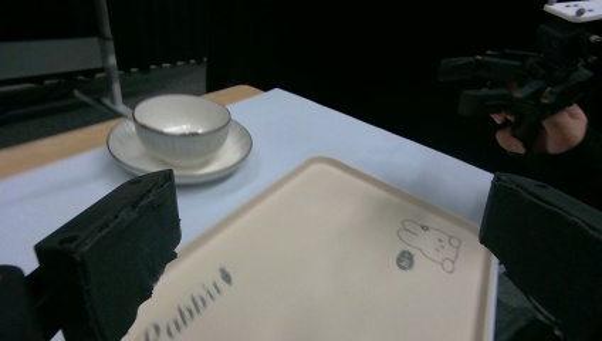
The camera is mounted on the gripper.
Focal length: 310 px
In reality, the bowl is 4.0 inches wide.
Given the bowl and the tray, the farther one from the lens is the bowl.
